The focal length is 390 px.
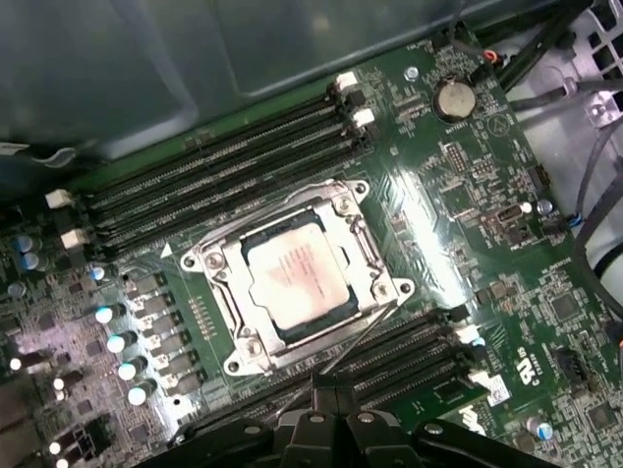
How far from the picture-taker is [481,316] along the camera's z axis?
0.200 metres

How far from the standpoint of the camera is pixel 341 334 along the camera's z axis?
19.3cm

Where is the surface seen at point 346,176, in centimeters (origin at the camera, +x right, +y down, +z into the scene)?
(1.8, -3.0, 20.3)

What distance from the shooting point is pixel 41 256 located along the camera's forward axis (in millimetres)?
186

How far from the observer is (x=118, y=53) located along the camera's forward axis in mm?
133

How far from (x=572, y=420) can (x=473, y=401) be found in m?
0.078

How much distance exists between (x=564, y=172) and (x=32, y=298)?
0.294 m

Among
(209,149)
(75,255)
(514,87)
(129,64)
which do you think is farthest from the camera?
(514,87)

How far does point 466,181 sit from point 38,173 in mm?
212

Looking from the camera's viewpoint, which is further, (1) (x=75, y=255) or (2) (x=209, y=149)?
(2) (x=209, y=149)

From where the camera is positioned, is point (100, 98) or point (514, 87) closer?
point (100, 98)

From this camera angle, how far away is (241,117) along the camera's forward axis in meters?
0.204

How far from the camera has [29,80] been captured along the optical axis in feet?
0.421

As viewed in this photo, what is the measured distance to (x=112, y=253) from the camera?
19.0 cm

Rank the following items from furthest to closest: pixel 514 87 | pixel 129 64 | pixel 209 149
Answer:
pixel 514 87 > pixel 209 149 > pixel 129 64

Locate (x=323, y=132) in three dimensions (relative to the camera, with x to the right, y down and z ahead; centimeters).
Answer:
(0.6, -5.3, 20.4)

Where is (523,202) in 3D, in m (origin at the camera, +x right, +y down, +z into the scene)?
(0.108, -0.016, 0.197)

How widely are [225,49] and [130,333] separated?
138 millimetres

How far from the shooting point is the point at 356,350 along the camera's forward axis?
0.632 ft

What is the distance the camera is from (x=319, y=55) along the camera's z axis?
0.624ft

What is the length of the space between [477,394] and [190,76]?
18.1 cm

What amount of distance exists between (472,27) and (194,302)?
217 mm

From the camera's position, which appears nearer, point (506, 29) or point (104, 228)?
point (104, 228)
